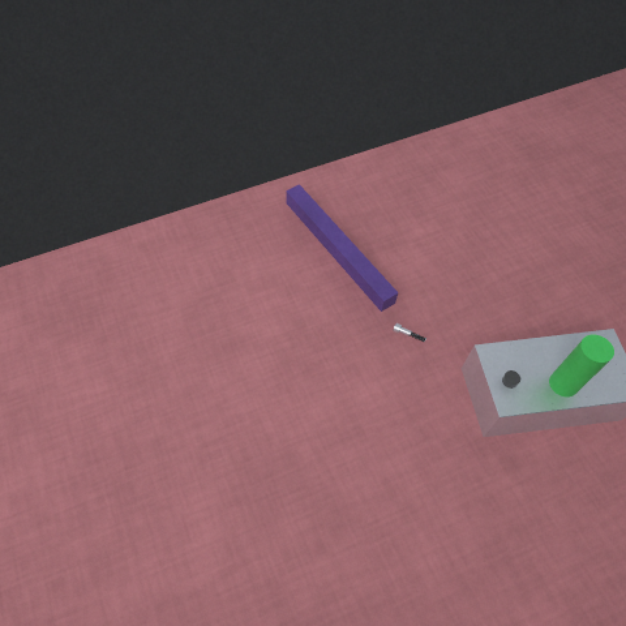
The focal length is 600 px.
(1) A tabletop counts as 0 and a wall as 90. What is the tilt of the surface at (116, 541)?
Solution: 0 degrees
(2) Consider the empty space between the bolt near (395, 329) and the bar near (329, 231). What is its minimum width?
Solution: 1.7 cm
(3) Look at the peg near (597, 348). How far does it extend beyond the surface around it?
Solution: 5.3 cm
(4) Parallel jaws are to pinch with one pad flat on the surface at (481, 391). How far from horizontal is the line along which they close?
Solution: 0 degrees
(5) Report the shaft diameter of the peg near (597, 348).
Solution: 2.0 cm
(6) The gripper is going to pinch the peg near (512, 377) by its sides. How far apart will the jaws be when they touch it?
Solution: 1.1 cm
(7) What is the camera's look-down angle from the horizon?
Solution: 58 degrees
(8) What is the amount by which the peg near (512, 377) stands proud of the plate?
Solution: 0.6 cm
